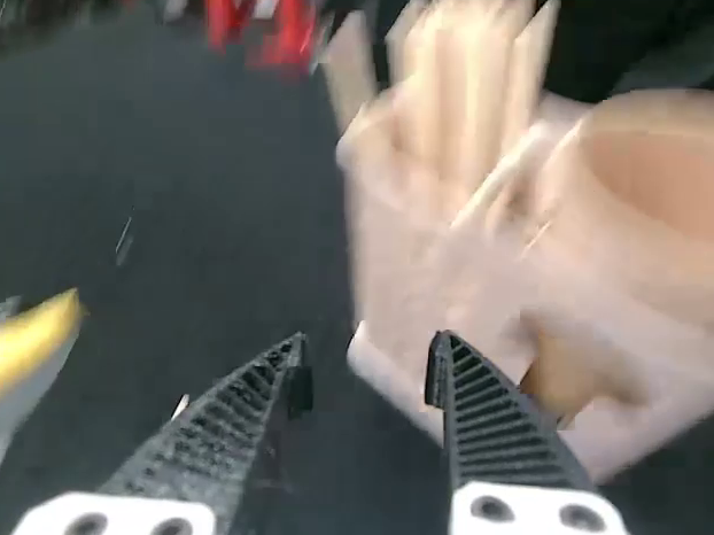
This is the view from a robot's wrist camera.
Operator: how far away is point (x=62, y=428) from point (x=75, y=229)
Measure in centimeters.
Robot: 14.6 centimeters
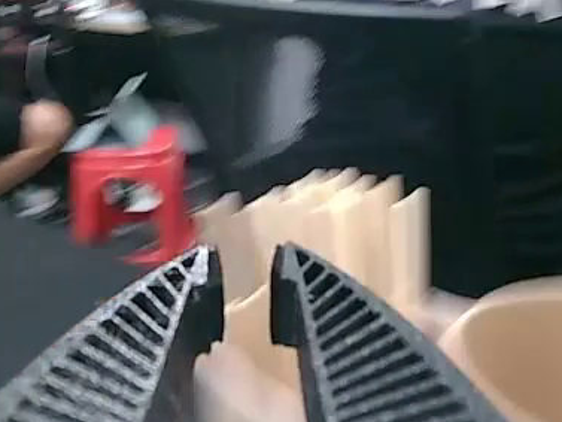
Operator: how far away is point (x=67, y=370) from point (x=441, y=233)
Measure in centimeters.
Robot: 67.3 centimeters
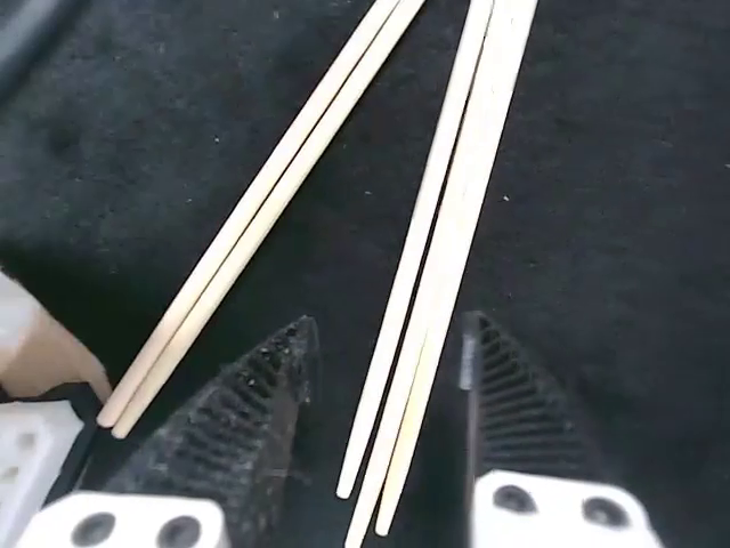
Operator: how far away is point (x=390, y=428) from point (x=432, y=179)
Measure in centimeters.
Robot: 7.9 centimeters
